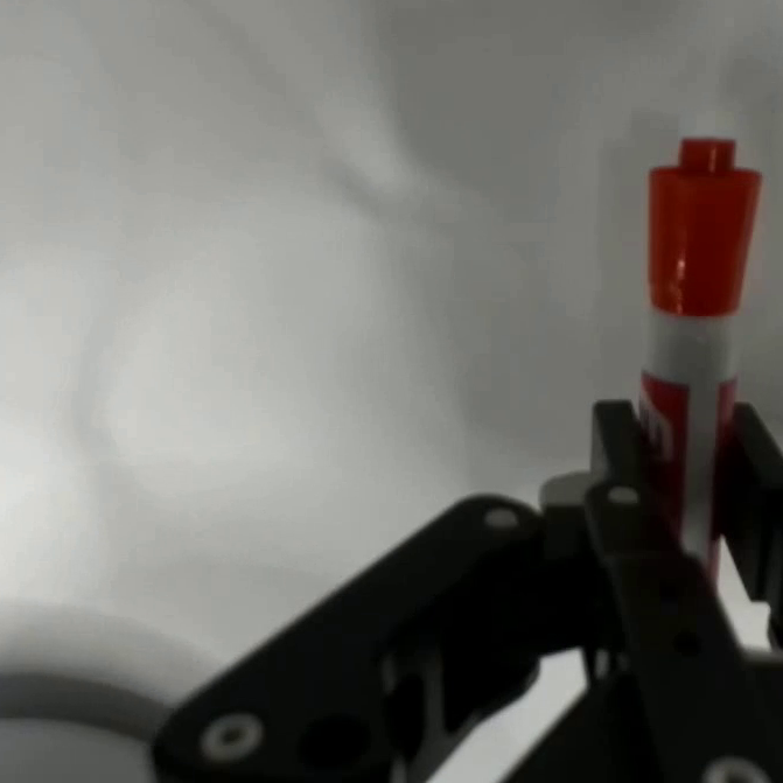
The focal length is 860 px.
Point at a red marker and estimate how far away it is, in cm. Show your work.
Pixel: (704, 191)
Endpoints: (649, 350), (736, 360)
Size in pixels = sqrt((736 - 649)^2 + (360 - 350)^2) = 88 px
Real size ≈ 1.5 cm
Depth = focal length * real size / size in pixels = 860 * 1.5 / 88 = 14.7 cm
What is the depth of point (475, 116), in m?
0.166
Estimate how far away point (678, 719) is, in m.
0.076
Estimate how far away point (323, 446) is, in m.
0.201
